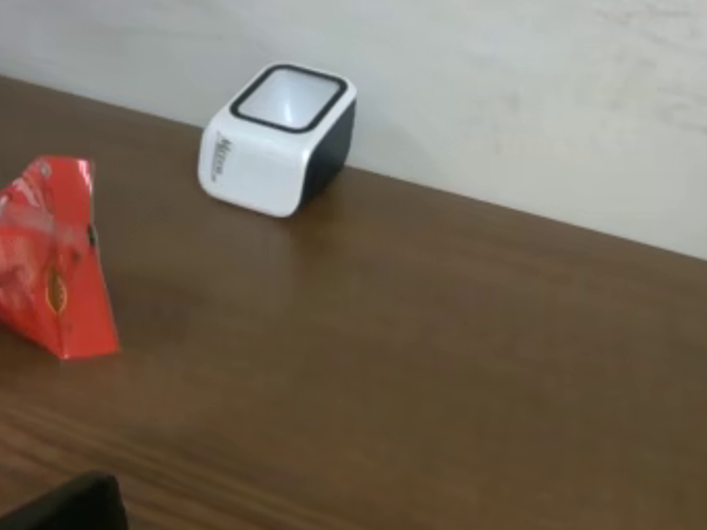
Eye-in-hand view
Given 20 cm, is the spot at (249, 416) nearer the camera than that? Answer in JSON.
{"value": false}
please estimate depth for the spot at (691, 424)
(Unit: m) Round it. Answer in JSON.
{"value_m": 0.38}
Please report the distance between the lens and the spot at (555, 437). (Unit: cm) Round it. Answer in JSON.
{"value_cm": 37}
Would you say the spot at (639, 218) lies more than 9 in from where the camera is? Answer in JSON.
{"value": true}
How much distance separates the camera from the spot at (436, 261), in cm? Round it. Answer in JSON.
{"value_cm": 52}
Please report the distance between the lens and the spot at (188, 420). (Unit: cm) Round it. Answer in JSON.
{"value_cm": 35}
